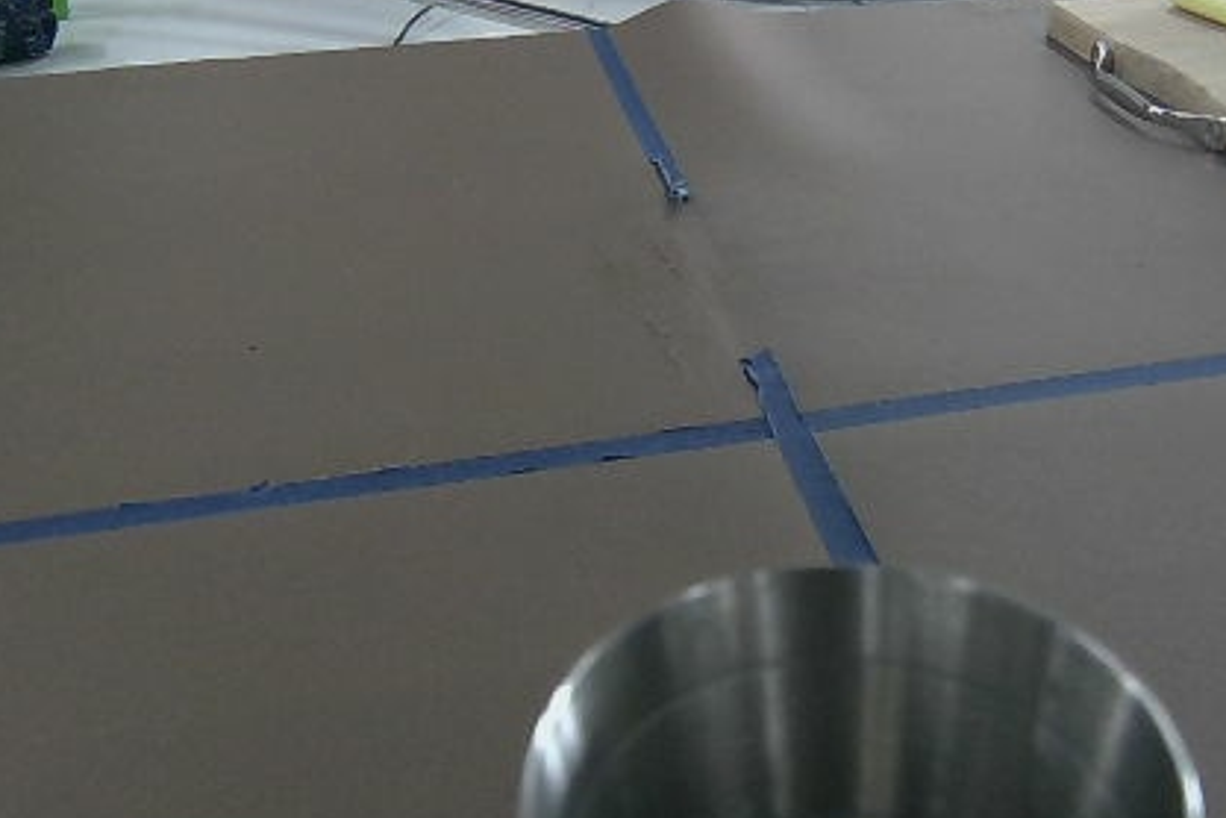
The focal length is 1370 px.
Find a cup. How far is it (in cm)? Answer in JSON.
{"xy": [883, 807], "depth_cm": 19.4}
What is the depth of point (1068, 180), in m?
0.508
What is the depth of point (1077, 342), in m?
0.398
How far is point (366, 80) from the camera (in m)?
0.639
